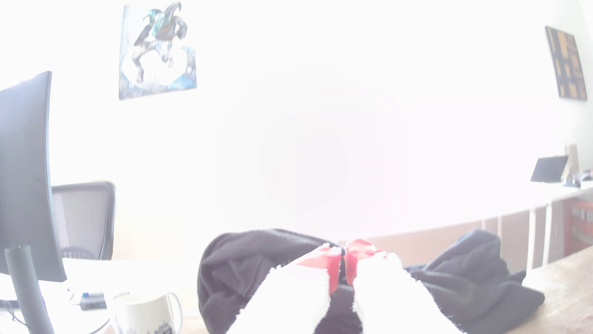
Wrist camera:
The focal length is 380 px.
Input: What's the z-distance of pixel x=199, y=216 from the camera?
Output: 1.59 metres
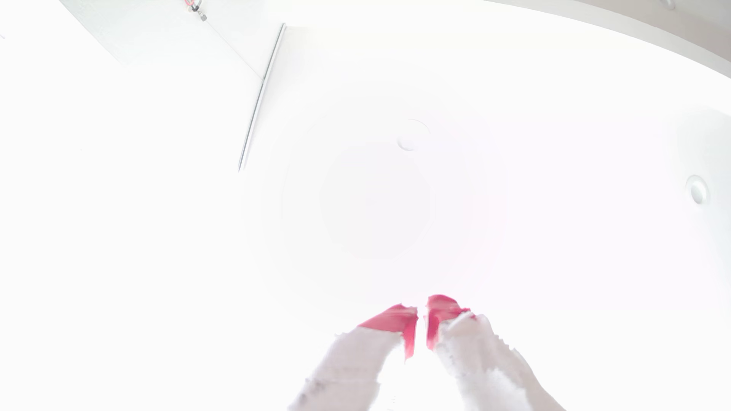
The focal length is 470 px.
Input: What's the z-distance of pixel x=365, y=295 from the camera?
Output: 0.33 metres
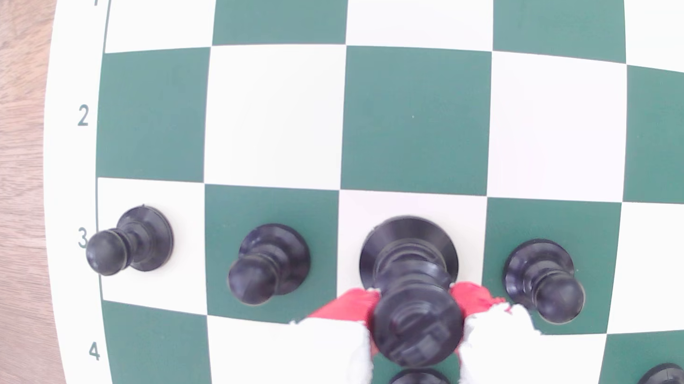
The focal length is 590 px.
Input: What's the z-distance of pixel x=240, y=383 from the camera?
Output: 0.16 metres
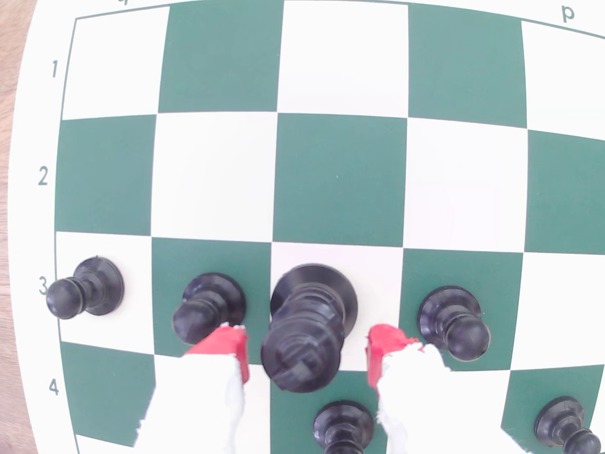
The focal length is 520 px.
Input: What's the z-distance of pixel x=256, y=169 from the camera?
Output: 0.15 metres
